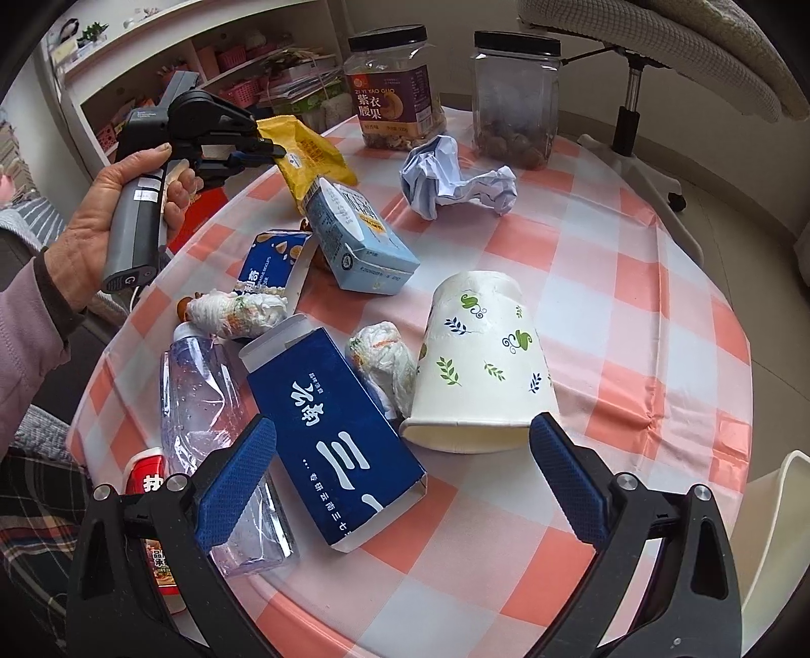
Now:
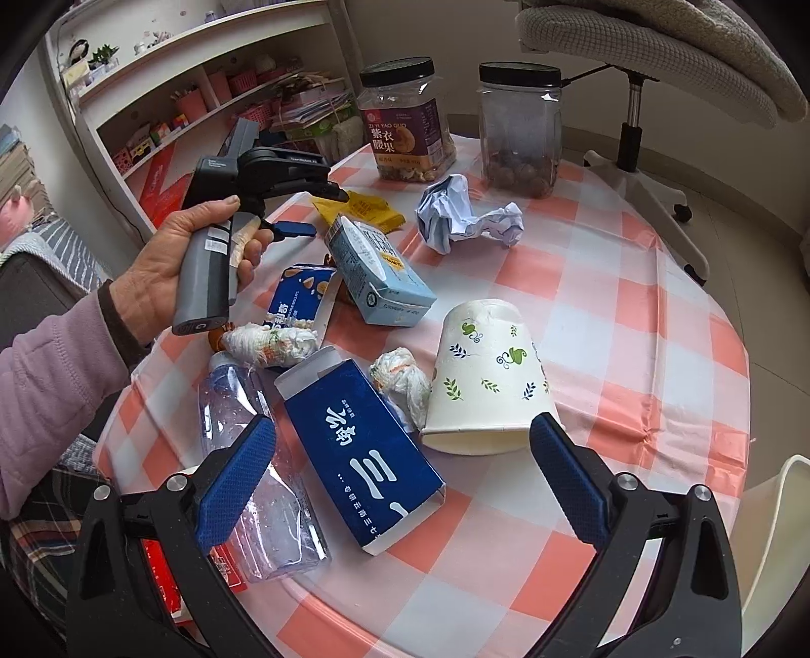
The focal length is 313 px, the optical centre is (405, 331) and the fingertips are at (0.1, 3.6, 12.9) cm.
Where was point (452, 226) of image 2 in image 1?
[440, 188]
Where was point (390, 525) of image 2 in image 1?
[362, 520]
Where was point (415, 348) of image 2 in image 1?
[399, 321]
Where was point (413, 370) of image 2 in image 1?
[401, 347]
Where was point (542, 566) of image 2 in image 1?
[537, 566]
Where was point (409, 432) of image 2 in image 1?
[392, 418]
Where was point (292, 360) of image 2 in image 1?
[258, 329]
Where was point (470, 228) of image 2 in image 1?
[458, 190]
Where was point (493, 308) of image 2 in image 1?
[497, 282]
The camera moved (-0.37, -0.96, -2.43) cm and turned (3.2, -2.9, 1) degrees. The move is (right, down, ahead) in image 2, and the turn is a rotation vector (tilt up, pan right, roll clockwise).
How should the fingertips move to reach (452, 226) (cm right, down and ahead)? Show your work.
Same point in image 1: (440, 188)
Lens distortion: too large to triangulate
Estimated depth: about 24.7 cm
Right of the camera: about 3.9 cm
Down from the camera: about -8.7 cm
Offset = (right, down, depth) - fingertips = (3.9, -8.7, 24.7) - (0.1, 3.6, 12.9) = (3.8, -12.3, 11.8) cm
Between the fingers? no
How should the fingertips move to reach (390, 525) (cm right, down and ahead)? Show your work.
Same point in image 1: (362, 520)
Lens distortion: too large to triangulate
Estimated depth: about 13.6 cm
Right of the camera: about -0.8 cm
Down from the camera: about 9.8 cm
Offset = (right, down, depth) - fingertips = (-0.8, 9.8, 13.6) - (0.1, 3.6, 12.9) = (-0.9, 6.2, 0.7) cm
Between the fingers? no
